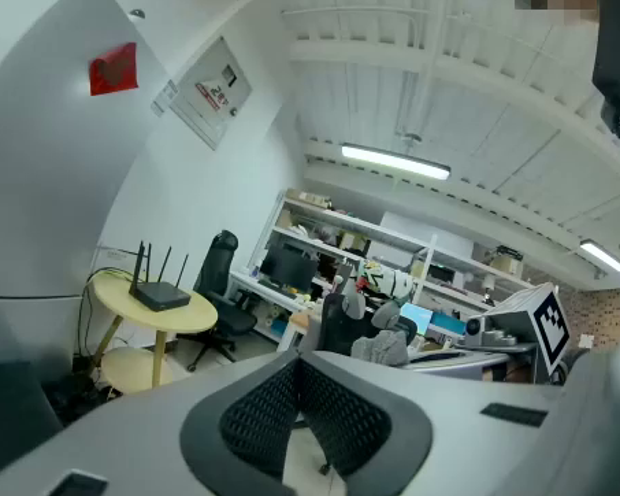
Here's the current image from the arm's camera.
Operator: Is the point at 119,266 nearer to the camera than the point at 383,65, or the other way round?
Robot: The point at 119,266
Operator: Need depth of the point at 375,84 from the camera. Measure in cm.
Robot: 168 centimetres
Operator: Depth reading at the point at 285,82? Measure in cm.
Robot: 161 centimetres
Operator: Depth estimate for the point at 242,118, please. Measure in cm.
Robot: 136 centimetres
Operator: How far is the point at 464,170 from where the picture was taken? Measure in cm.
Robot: 222 centimetres
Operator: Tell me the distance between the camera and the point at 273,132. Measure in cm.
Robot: 215 centimetres
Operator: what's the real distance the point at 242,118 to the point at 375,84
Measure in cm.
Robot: 136 centimetres
